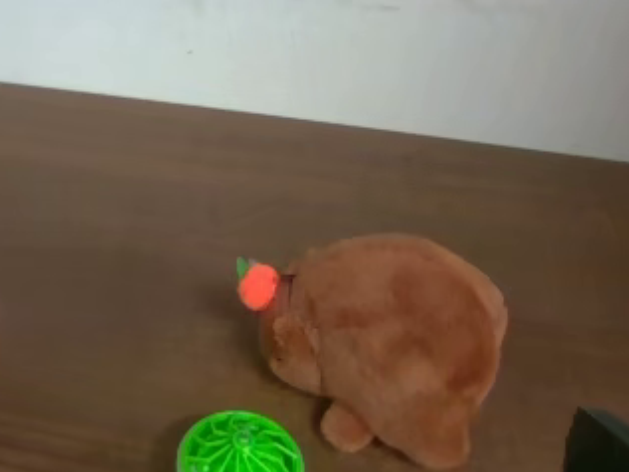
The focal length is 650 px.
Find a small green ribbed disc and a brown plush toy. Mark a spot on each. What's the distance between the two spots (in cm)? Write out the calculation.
Small green ribbed disc: pixel (239, 463), depth ~ 25.6 cm
Brown plush toy: pixel (381, 311), depth ~ 27.8 cm
Gap across the image ~ 8.4 cm
Depth gap = 27.8 - 25.6 = 2.2 cm
Total distance = sqrt(gap across the image**2 + depth gap**2) = sqrt(8.4**2 + 2.2**2) = 8.7 cm
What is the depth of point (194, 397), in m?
0.320
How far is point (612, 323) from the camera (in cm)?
40.0
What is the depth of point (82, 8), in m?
0.599
